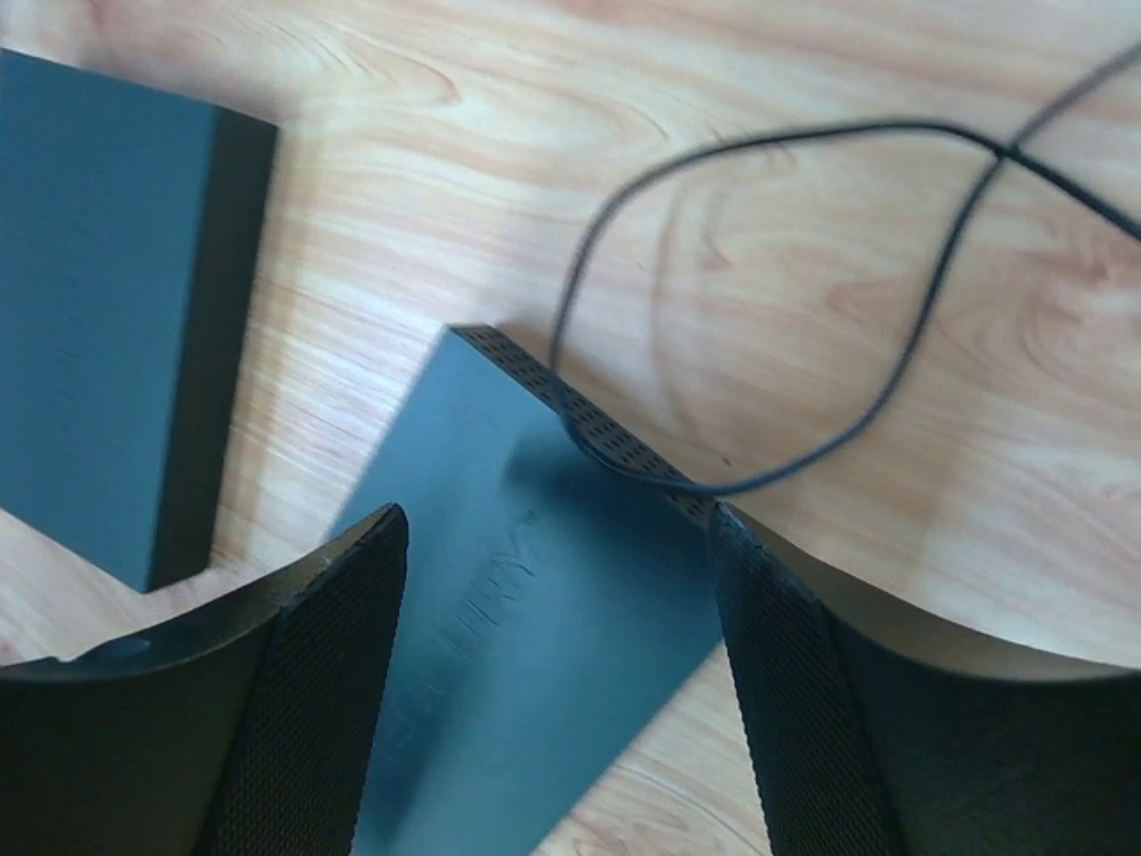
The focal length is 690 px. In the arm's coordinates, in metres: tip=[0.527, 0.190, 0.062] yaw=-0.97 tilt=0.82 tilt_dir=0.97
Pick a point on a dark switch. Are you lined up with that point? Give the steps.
Dark switch: at (132, 186)
Going straight down, the gripper lands at: (584, 503)
Offset right in the picture ≈ -0.145 m
Offset up in the picture ≈ 0.086 m
Picture right, in the arm's axes = (cos(yaw), sin(yaw)) = (cos(-0.97), sin(-0.97)) = (0.565, -0.825)
Picture up, in the arm's axes = (-sin(yaw), cos(yaw)) = (0.825, 0.565)
Move = offset right · picture right + offset up · picture up = -0.145 · (0.565, -0.825) + 0.086 · (0.825, 0.565) = (-0.011, 0.168) m
New position = tip + move = (0.527, 0.190) + (-0.011, 0.168) = (0.516, 0.358) m
Distance to move = √((-0.011)² + 0.168²) = 0.168 m
Lined up (within 0.02 m)? 0.168 ≥ 0.02, so no
